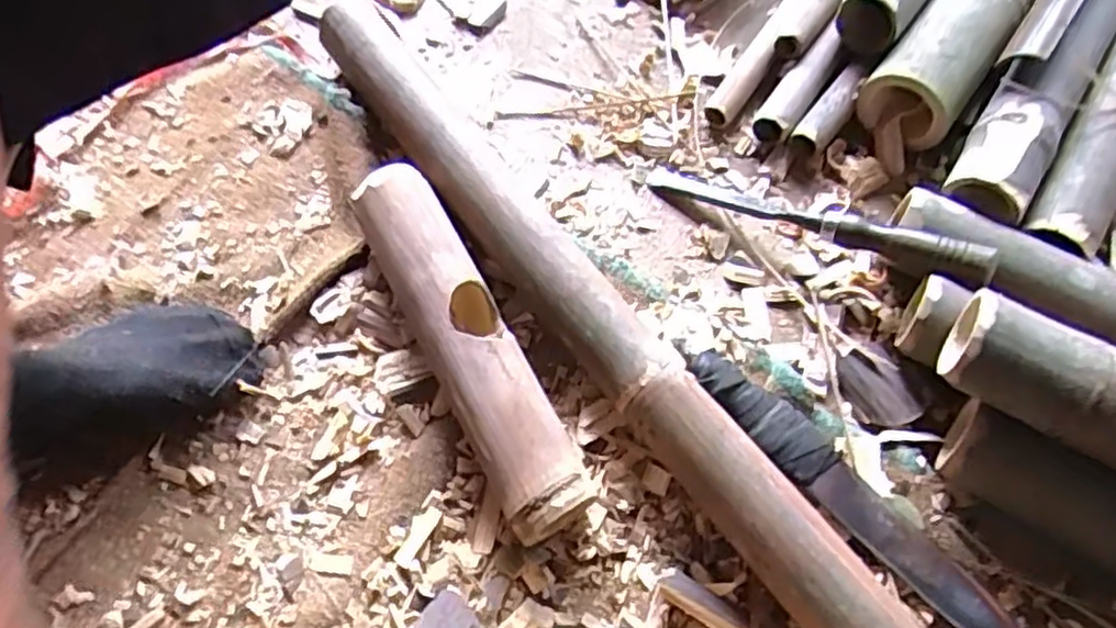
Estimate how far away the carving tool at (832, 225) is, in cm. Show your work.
Opposite edges: (646, 181), (995, 269)
Real size parallel to the image plane ≈ 26.2 cm
Size in pixels = √((995 - 646)² + (269 - 181)²) = 360 px
Focal length ≈ 750 px
Depth = focal length · real size / size in pixels = 750 · 26.2 / 360 = 54.6 cm
